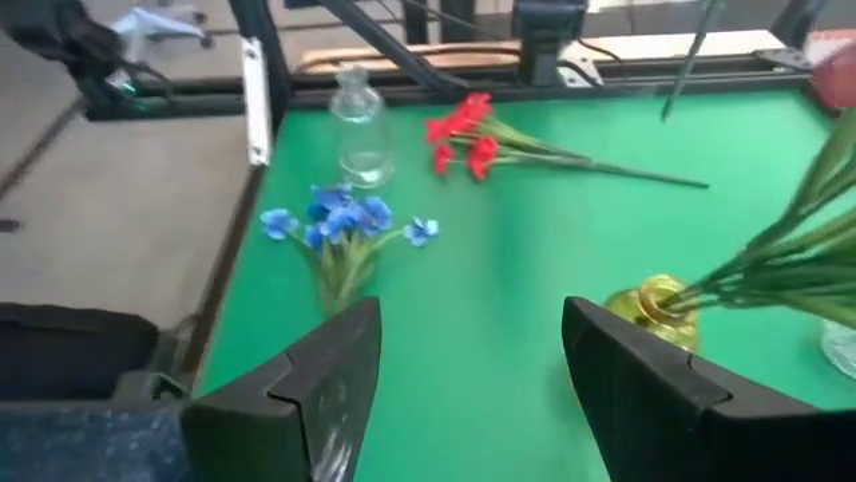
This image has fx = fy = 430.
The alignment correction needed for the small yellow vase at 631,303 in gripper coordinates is 11cm right and 7cm down.
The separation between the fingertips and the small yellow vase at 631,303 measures 20cm.
